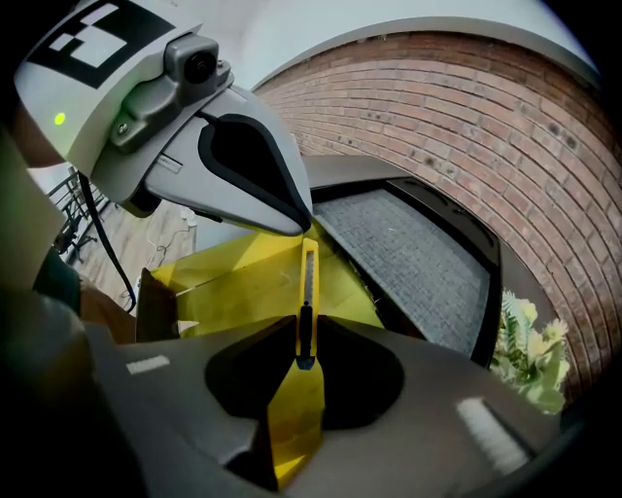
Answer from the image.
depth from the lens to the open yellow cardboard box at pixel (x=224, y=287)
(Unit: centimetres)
That's 15 cm.
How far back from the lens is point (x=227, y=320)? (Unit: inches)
About 5 in.
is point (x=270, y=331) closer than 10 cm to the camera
yep
